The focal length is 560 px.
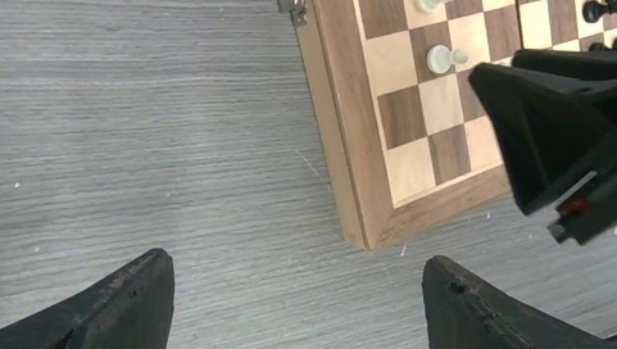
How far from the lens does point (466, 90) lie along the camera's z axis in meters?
0.34

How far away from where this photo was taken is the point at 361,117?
30.2cm

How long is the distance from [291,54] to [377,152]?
2.81 inches

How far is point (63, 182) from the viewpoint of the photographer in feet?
0.83

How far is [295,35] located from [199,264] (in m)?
0.13

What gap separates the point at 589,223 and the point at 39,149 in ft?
0.79

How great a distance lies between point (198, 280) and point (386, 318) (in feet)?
0.43

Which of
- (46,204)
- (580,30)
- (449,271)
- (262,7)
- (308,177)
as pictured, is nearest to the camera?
(449,271)

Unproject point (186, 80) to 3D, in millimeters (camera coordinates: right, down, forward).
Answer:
(-61, -47, 278)

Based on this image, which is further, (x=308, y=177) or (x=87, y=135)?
(x=308, y=177)

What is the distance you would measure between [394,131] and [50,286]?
194 mm

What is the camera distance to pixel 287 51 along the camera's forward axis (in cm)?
30.5

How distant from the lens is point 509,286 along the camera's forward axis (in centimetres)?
41.0

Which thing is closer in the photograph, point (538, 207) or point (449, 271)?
point (449, 271)

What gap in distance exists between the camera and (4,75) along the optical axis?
23.8cm

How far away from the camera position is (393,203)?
317 mm

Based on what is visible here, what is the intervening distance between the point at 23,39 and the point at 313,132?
0.497 feet

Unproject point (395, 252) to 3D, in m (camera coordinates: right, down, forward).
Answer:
(0.056, 0.050, 0.353)

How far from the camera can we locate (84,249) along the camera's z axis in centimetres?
25.9

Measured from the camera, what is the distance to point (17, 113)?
241 mm

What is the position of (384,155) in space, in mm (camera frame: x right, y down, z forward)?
(42, -10, 311)

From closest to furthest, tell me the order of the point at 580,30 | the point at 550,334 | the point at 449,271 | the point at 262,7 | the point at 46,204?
the point at 550,334, the point at 449,271, the point at 46,204, the point at 262,7, the point at 580,30

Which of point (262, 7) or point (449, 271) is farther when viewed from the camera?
point (262, 7)
